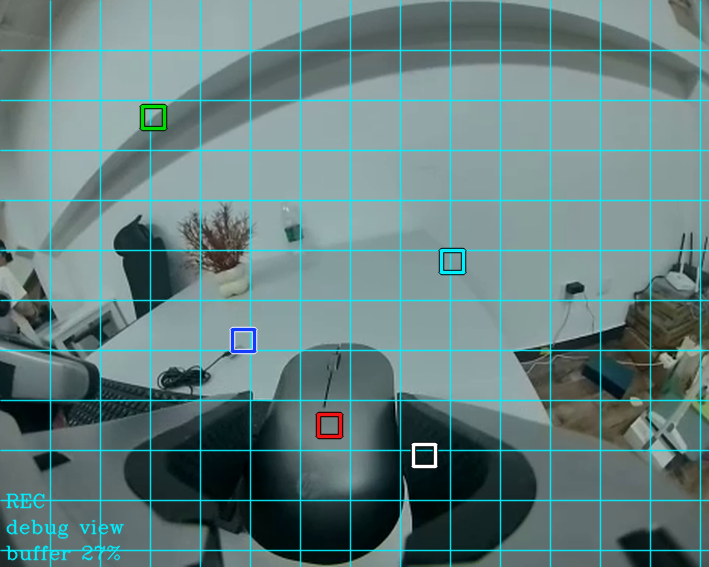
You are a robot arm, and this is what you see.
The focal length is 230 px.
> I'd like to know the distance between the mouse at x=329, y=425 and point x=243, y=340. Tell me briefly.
Looks like 0.353m.
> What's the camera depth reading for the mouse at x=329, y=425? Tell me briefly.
The camera is 0.078m from the mouse at x=329, y=425.
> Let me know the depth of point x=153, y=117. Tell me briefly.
Point x=153, y=117 sits about 0.572m away.
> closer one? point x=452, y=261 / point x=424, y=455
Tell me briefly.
It's point x=424, y=455.
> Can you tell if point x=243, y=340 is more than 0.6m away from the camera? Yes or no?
No
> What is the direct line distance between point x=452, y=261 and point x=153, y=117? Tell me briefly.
~1.315m
